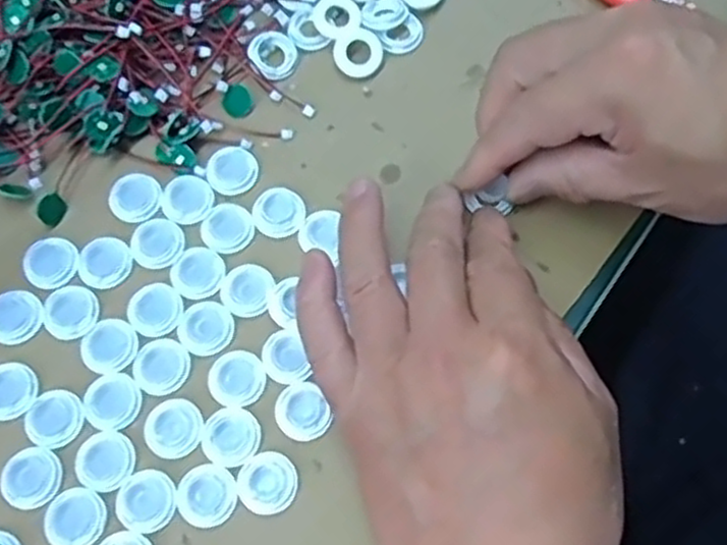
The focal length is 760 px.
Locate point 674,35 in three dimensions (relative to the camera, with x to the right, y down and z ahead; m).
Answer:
(0.107, -0.082, 0.257)

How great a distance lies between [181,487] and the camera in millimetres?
298

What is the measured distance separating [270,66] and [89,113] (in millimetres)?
85

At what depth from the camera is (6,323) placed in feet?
1.053

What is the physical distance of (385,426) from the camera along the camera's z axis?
26.7cm

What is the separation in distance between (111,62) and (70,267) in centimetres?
9.3

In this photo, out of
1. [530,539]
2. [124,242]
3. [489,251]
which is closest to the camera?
[530,539]

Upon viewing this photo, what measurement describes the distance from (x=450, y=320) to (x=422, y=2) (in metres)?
0.180

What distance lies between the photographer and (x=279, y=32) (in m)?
0.363

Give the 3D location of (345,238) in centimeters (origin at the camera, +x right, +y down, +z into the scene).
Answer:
(-0.7, -1.3, 29.3)

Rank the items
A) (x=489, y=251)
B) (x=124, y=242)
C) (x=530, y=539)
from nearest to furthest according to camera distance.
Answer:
(x=530, y=539)
(x=489, y=251)
(x=124, y=242)

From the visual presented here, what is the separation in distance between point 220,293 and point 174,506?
8.7cm

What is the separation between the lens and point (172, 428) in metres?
0.306

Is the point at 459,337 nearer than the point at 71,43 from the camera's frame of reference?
Yes

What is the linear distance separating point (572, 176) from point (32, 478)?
0.801 feet

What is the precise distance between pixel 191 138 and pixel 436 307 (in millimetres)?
146

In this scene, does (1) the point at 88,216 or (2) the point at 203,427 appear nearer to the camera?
(2) the point at 203,427

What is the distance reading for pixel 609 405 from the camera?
10.78 inches

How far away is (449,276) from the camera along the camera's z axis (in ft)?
0.906

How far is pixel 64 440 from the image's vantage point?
0.305m

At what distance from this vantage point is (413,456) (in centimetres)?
26.0

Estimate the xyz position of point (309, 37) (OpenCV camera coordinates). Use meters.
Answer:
(-0.026, -0.113, 0.363)

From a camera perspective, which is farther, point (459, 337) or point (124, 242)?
point (124, 242)
